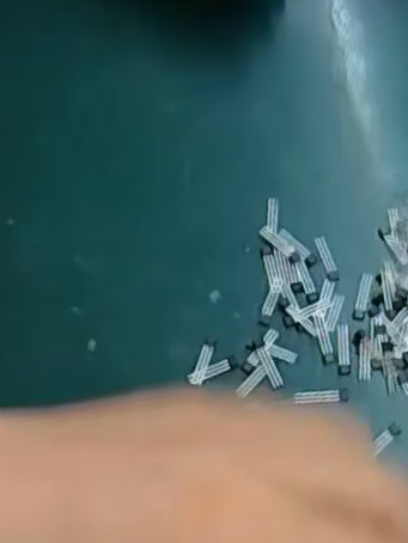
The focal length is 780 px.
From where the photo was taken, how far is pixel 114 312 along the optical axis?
0.27m

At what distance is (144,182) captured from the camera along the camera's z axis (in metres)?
0.30

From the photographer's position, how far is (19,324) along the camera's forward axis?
274 millimetres

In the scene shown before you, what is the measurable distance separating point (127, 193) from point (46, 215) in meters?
0.03

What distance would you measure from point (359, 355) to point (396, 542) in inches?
3.57

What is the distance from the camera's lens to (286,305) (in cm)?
27.1

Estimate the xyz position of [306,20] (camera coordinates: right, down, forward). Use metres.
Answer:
(0.044, -0.106, 0.331)

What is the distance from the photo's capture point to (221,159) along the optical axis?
0.30 metres

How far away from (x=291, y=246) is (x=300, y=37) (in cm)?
10.1

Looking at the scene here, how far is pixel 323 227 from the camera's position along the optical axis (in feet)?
0.93

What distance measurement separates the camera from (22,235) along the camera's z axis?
298mm

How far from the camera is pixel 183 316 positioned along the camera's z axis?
27.0cm

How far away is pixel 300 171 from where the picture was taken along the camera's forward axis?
0.955ft

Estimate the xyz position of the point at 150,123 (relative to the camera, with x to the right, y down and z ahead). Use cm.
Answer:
(-2.1, -6.0, 32.2)

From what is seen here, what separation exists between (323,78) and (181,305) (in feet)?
0.36

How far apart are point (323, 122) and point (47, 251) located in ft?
0.38

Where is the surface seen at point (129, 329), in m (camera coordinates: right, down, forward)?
(-0.025, 0.020, 0.270)

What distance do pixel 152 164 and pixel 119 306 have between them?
61 millimetres
